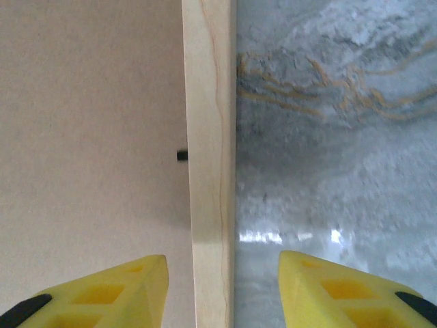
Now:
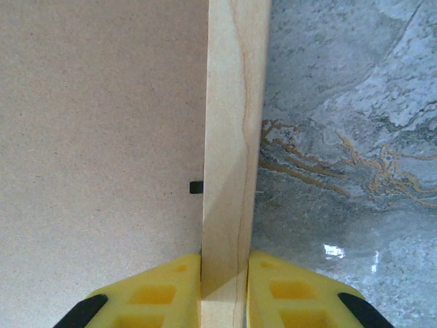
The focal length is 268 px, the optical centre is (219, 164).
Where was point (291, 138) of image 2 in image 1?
[267, 67]
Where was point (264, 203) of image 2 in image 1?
[248, 132]
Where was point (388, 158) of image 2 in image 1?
[354, 76]
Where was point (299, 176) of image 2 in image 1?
[277, 103]
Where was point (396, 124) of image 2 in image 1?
[358, 43]
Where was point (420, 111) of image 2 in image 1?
[378, 29]
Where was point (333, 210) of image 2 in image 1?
[310, 132]
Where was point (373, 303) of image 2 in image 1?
[354, 220]
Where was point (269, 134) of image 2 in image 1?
[247, 66]
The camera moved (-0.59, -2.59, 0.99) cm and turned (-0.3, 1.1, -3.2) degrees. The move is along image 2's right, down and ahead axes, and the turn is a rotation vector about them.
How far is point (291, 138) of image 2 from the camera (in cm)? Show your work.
In image 1: (267, 67)
Lens distortion: small
With the camera's turn undone = (267, 67) rotated by (0.3, -1.1, 3.2) degrees = (267, 68)
Shift in y = 68 - 138 = -70 px
Pixels from centre = 68 - 164 = -96 px
Depth = (focal length × move down - pixels from centre × move ahead) / shift = (268 × (-2.59) - (-96) × 0.99) / (-70) = (-694.12 - (-95.04)) / (-70) = -599.08 / (-70) = 8.6 cm
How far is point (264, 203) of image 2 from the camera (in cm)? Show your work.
In image 1: (248, 132)
Lens distortion: small
With the camera's turn undone = (248, 132) rotated by (0.3, -1.1, 3.2) degrees = (245, 132)
Shift in y = 132 - 203 = -71 px
Pixels from centre = 132 - 164 = -32 px
Depth = (focal length × move down - pixels from centre × move ahead) / shift = (268 × (-2.59) - (-32) × 0.99) / (-71) = (-694.12 - (-31.68)) / (-71) = -662.44 / (-71) = 9.3 cm
